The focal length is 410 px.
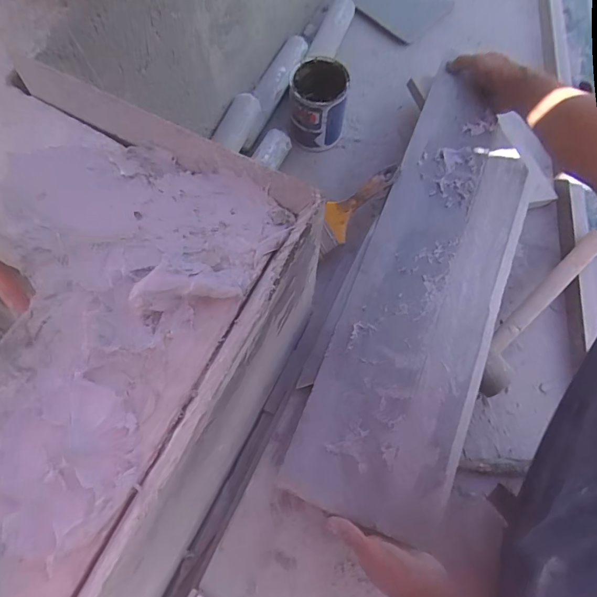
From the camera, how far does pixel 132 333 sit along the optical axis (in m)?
0.28

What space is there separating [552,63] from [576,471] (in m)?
0.91

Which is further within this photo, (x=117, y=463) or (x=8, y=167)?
(x=8, y=167)

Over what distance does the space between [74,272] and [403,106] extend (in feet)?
2.43

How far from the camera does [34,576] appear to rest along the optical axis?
0.797ft

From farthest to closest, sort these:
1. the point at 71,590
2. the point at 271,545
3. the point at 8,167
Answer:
the point at 271,545 > the point at 8,167 > the point at 71,590

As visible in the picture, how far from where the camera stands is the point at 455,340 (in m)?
0.58

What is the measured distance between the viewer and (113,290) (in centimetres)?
29.1

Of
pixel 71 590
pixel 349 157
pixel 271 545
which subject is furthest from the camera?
pixel 349 157

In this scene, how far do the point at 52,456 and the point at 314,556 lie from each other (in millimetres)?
391

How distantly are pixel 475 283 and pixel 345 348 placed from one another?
22.3cm

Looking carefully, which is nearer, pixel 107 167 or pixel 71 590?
pixel 71 590

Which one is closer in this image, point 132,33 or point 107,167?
point 107,167

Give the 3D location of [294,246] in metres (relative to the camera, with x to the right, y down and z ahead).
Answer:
(-0.003, -0.036, 0.290)

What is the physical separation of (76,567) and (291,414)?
13.35 inches

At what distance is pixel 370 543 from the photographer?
0.48m

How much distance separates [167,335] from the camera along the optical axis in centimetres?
28.7

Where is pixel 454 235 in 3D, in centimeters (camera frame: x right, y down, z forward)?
(23.5, -9.5, 62.0)

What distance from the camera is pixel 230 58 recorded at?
0.66m

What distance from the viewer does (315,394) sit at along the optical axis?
0.55 metres

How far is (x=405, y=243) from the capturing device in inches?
23.85

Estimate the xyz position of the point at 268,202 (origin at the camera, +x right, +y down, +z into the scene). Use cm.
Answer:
(-2.3, -7.5, 32.0)

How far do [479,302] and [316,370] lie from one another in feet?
0.85
